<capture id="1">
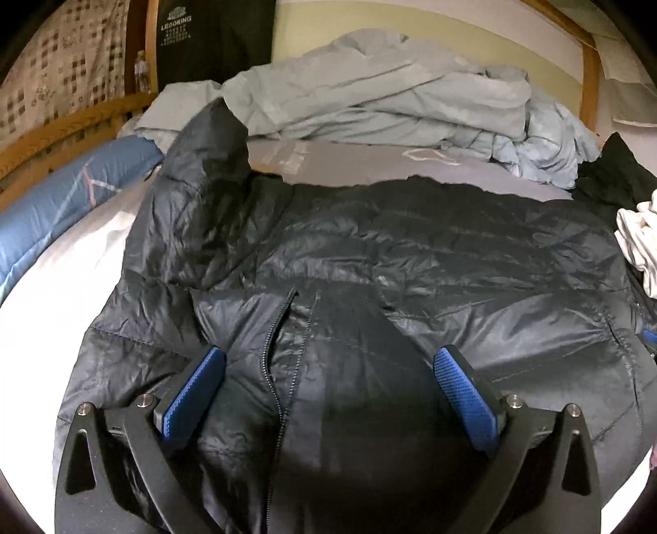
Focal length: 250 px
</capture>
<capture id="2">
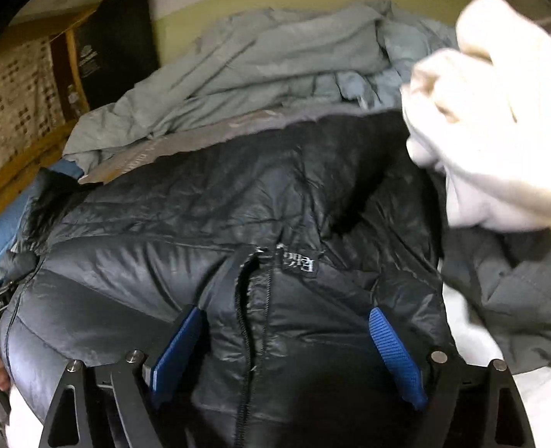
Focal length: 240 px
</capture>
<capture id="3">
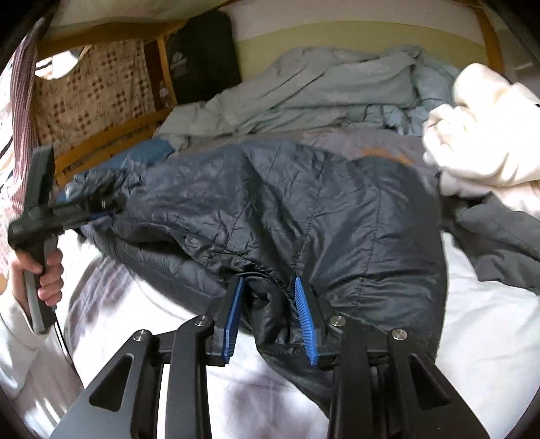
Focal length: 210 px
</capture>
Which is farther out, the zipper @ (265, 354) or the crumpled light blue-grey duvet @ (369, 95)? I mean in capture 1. the crumpled light blue-grey duvet
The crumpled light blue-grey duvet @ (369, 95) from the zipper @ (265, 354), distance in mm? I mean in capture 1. ~588 mm
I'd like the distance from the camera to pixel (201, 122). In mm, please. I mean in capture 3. ~810 mm
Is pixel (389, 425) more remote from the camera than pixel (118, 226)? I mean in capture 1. no
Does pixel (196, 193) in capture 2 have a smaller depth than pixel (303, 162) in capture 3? no
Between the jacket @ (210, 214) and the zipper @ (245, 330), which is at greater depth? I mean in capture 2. the jacket
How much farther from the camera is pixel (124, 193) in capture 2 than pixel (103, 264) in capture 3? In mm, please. 60 mm
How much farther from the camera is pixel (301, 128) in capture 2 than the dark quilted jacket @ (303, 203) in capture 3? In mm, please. 35 mm
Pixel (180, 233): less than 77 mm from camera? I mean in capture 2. no
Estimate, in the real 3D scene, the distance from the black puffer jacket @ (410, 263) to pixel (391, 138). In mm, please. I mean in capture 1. ~506 mm
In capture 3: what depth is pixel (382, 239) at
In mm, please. ~126 mm
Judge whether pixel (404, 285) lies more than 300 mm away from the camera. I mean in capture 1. no
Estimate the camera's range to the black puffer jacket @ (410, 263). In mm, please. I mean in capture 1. ~175 mm
